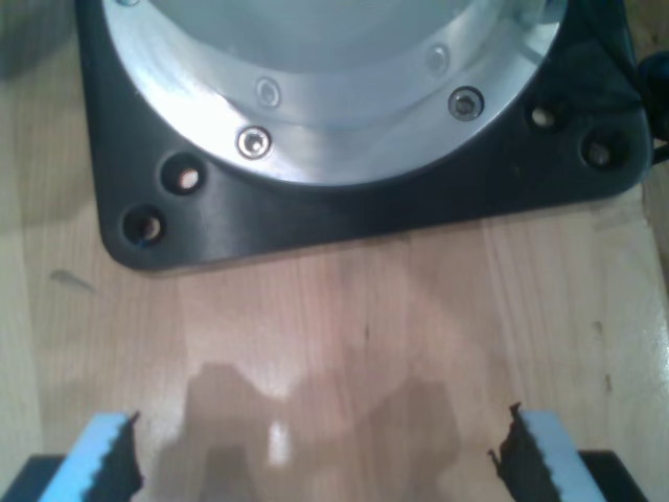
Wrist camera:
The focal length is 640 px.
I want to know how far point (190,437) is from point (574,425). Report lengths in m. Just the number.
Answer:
0.100
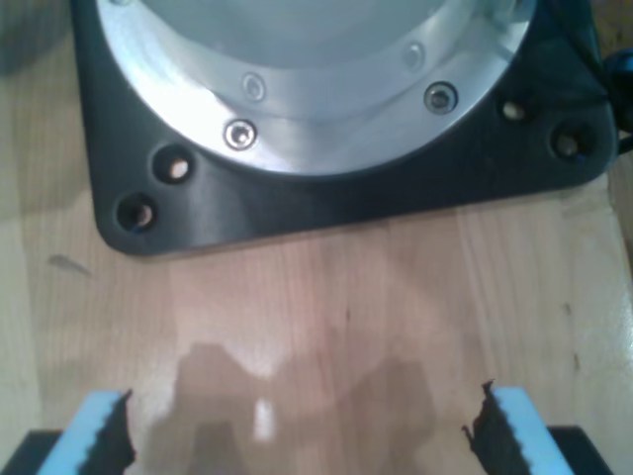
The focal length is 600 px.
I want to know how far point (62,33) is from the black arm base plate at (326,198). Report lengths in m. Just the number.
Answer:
0.100
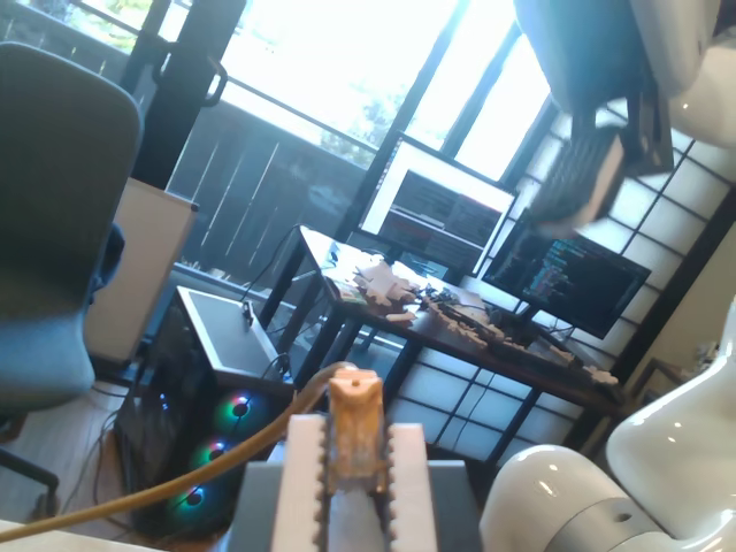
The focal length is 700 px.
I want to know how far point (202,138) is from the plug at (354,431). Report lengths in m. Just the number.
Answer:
3.079
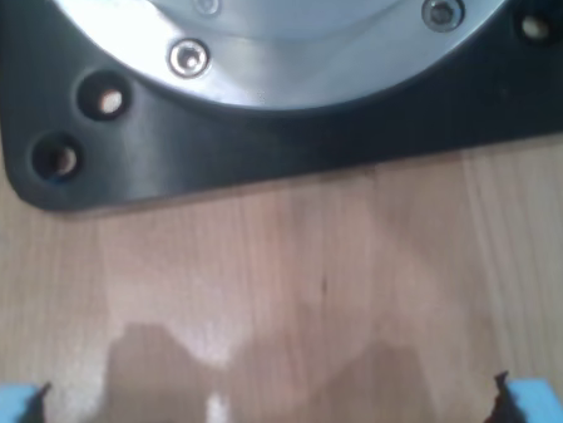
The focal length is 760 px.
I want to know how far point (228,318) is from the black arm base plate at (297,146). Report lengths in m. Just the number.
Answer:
0.043
